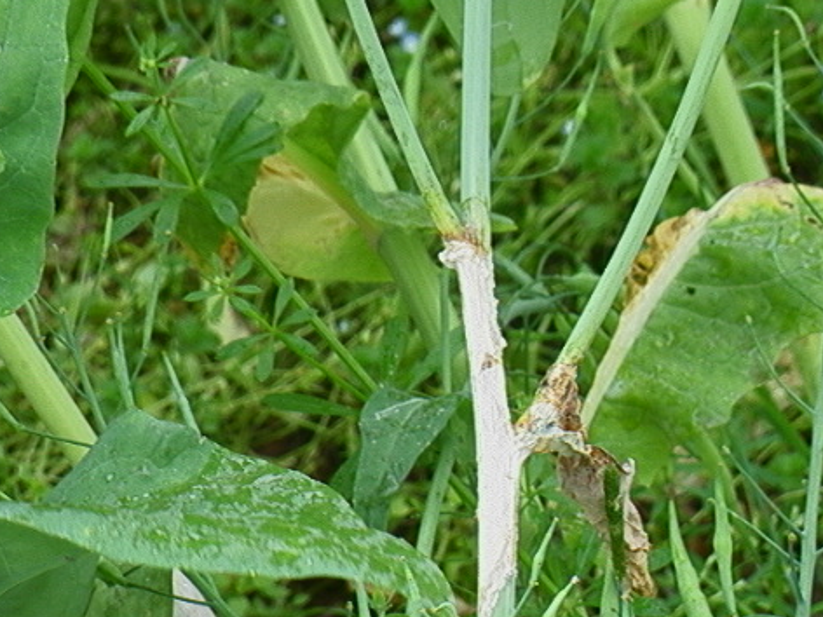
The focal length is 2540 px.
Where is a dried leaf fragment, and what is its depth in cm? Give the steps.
Position in the image: (590, 474)
Edges: (541, 386), (652, 595)
Span in the image = sqrt((652 - 541)^2 + (595 - 386)^2) = 237 px
True span ≈ 6.1 cm
Depth = focal length * true span / span in the image = 2540 * 6.1 / 237 = 65.4 cm
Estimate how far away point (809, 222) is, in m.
0.862
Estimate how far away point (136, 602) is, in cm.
74.3
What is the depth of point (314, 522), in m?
0.604
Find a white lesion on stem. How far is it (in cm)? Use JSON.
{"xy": [489, 420], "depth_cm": 64.6}
